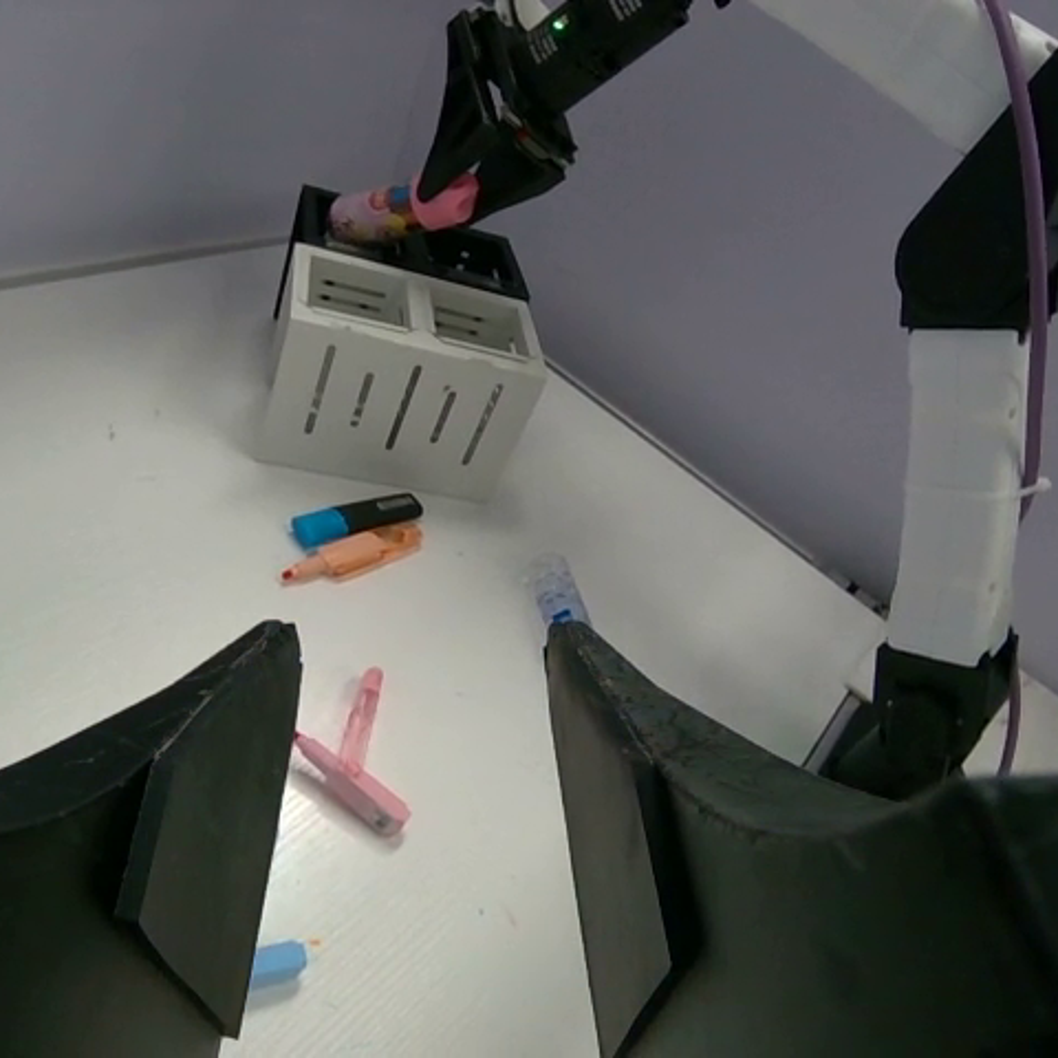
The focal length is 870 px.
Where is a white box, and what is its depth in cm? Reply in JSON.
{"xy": [411, 375], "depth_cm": 60.4}
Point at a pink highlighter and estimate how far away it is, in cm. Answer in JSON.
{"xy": [382, 214], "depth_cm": 66.0}
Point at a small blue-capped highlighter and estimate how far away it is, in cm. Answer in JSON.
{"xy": [331, 523], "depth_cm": 60.1}
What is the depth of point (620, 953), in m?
0.09
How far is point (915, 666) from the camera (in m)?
0.51
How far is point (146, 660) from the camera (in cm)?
49.2
